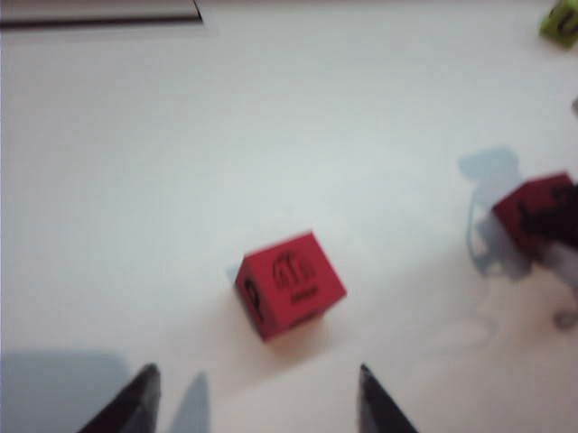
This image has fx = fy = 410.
What's the spacing between the jaw tips and the colourful box near (287, 283) in cm? A rough figure will do. Tell me briefly.

About 16 cm.

